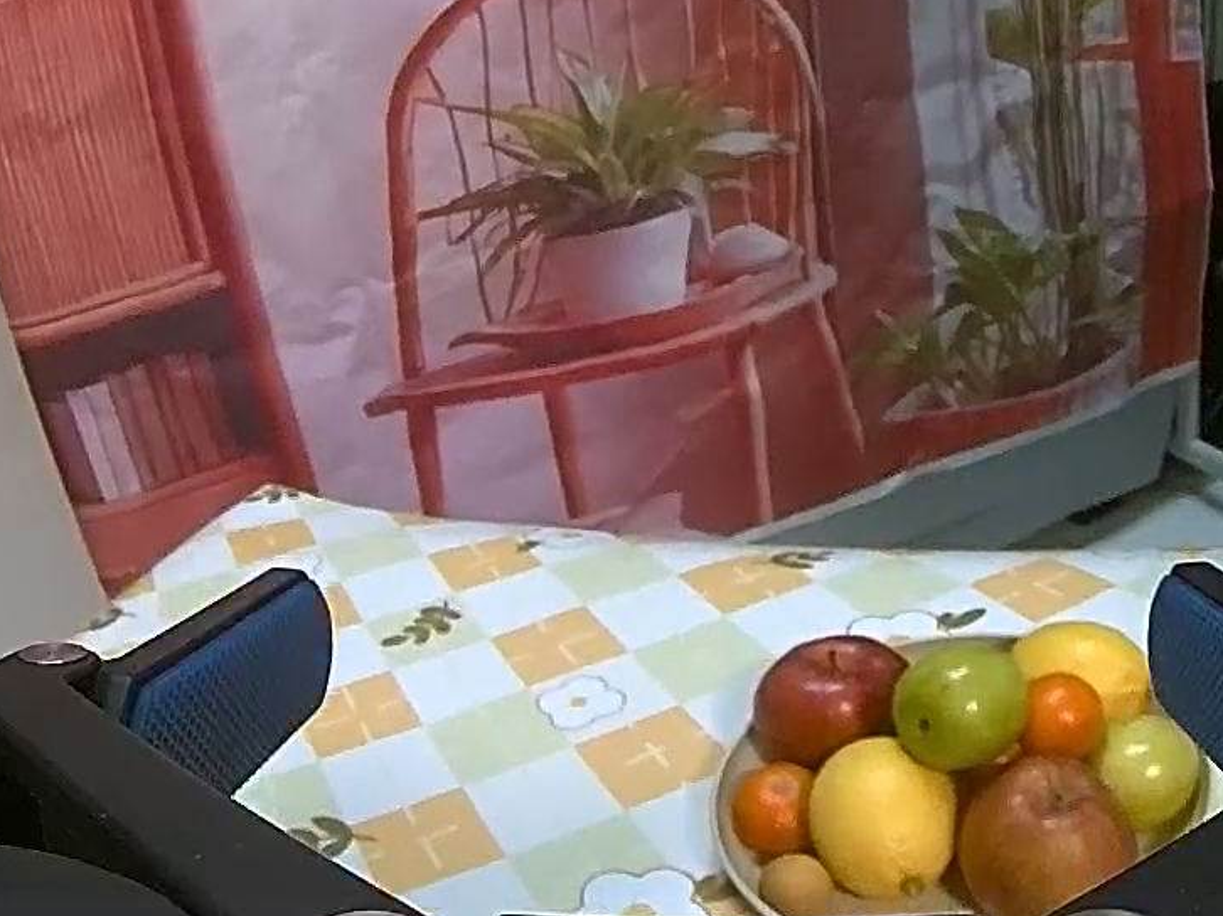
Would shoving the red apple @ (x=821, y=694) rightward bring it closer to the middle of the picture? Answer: no
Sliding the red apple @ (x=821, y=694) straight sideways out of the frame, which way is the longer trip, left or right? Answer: left
